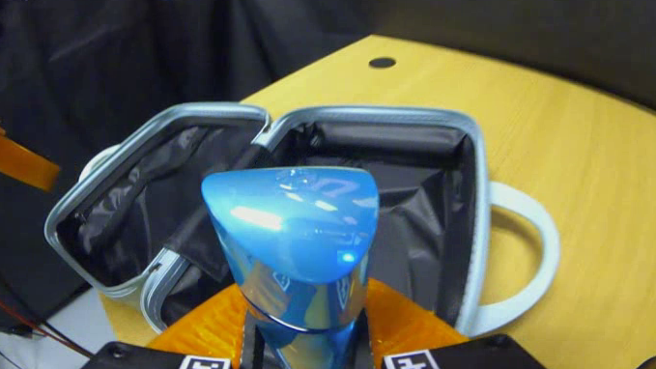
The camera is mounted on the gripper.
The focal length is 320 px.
**depth of the open pale-blue hard-shell suitcase near x=475, y=171**
24.8 centimetres

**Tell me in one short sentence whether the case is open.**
Yes, the case is open.

**How far from the camera would you say point x=131, y=216 is?**
31.8 centimetres

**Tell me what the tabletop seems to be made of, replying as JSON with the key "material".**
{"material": "wood"}

**distance from camera to point x=559, y=127?**
33.9 centimetres

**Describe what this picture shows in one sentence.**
A gripper with orange fingers holds a shiny blue object in front of an open, dark-lined case with pale-blue edges on a wooden table.

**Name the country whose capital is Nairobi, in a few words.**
Kenya

